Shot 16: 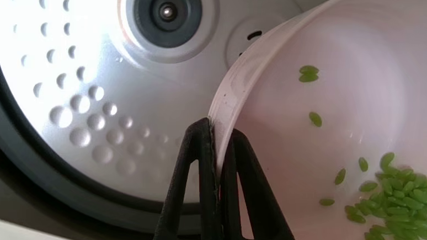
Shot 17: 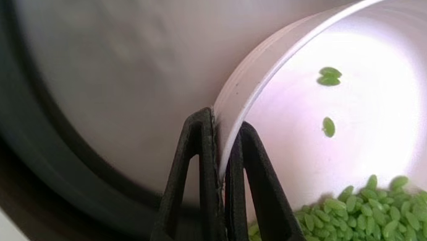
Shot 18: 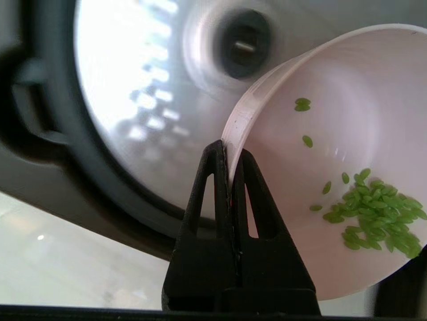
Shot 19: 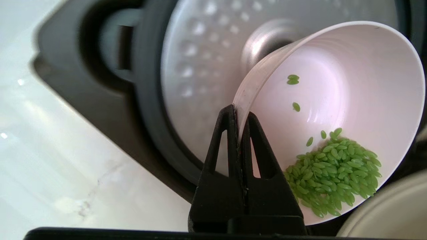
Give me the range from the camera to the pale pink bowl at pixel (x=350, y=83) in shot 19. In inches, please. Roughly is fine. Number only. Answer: 7
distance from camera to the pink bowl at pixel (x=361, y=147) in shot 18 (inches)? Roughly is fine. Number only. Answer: 7
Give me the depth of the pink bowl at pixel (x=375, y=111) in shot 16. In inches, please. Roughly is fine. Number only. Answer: 8
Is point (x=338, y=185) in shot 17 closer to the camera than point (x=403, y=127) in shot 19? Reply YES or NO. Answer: NO
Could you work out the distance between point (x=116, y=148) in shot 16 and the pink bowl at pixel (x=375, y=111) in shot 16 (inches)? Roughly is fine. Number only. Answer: 5
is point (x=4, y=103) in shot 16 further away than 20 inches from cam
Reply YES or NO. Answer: NO
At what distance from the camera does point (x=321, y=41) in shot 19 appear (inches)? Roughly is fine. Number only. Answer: 6
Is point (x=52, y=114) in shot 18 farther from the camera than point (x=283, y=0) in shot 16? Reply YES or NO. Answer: NO
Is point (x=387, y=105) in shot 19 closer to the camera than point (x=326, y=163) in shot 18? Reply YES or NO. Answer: YES
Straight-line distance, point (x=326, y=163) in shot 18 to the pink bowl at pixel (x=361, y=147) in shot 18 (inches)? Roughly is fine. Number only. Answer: 1
